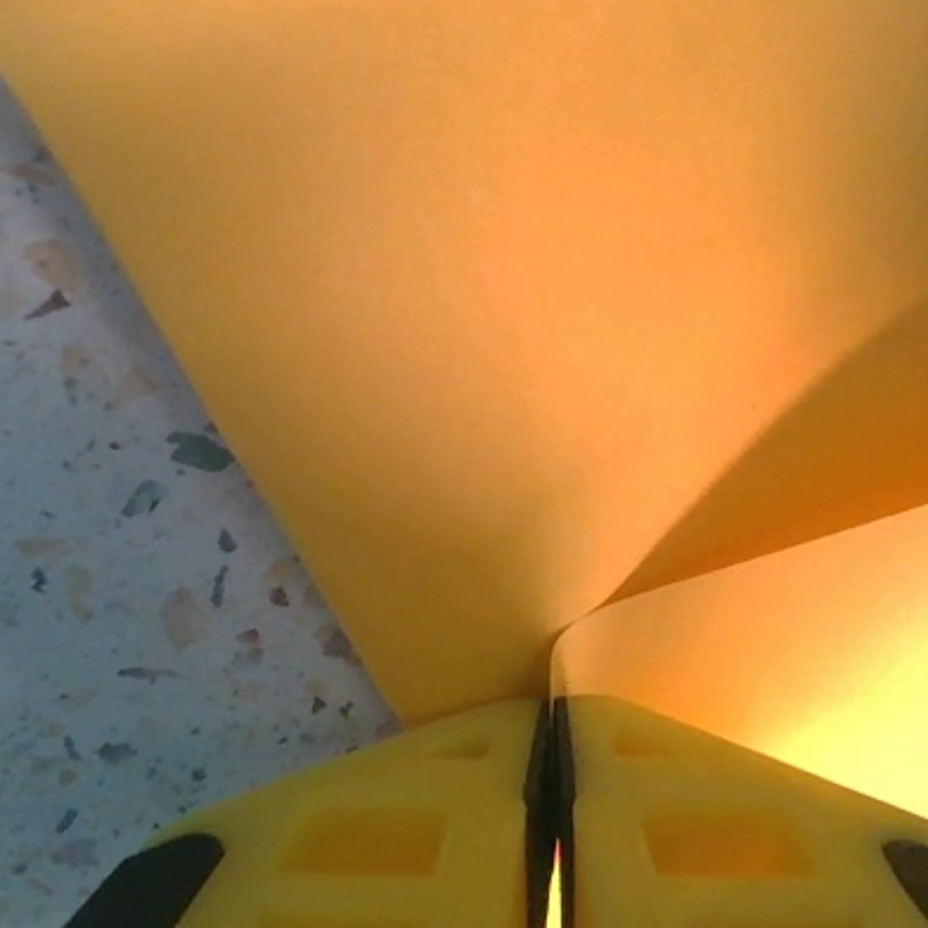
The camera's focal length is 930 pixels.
Using the gripper's own axes, the move from the fingertips to the paper located at (x=623, y=218) is 1 cm to the right, 5 cm up and 1 cm forward.
